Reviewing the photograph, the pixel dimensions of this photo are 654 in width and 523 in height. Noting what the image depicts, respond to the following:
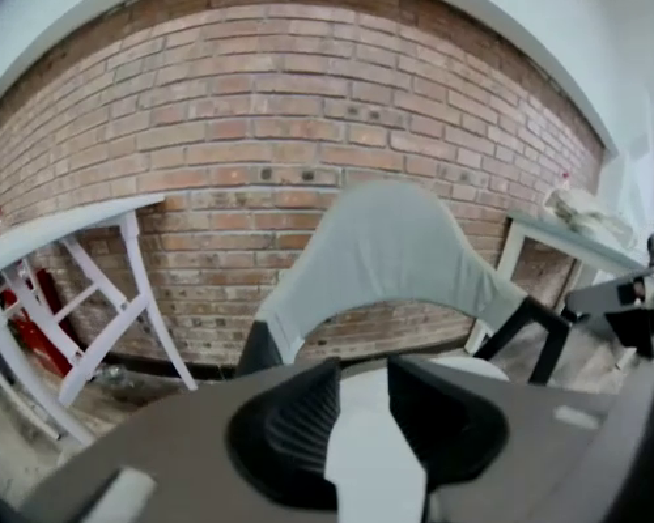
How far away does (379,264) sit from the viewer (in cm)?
40.9

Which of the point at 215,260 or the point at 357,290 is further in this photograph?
the point at 215,260

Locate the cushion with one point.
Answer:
(376, 471)

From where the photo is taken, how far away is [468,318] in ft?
2.63

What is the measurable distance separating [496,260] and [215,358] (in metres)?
1.27

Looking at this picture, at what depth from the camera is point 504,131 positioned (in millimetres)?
462

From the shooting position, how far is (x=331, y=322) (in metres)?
0.70

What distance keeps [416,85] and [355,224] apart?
47.4 cm

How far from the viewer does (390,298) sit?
44.0cm

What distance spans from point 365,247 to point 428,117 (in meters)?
0.46

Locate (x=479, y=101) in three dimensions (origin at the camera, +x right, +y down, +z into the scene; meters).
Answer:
(0.479, -0.545, 0.422)

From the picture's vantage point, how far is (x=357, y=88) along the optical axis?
41.6 centimetres

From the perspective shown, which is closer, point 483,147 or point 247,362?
point 247,362

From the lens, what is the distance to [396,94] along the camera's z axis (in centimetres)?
42.4

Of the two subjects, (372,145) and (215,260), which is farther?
(215,260)

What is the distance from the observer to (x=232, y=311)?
64.0cm

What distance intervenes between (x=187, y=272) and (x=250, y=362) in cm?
53.1

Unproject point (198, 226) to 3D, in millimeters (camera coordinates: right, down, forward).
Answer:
(-370, -98, 524)
